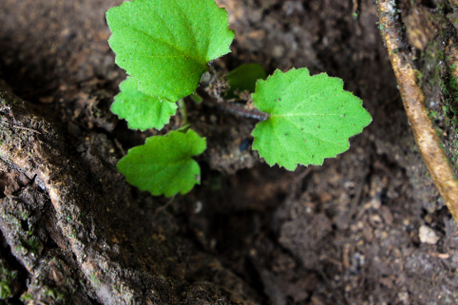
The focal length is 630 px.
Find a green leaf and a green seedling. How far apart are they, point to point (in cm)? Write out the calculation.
Green leaf: at (168, 39), depth ≈ 14.9 cm
Green seedling: at (184, 70), depth ≈ 14.9 cm
Gap in the image plane ≈ 0.8 cm
Depth gap = 14.9 − 14.9 = 0.0 cm
Distance = √(gap in the image plane² + depth gap²) = √(0.8² + 0.0²) = 0.8 cm
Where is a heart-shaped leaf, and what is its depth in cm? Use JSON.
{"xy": [305, 118], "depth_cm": 15.1}
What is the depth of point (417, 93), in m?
0.144
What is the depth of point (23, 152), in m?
0.145
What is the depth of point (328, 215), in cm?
18.0
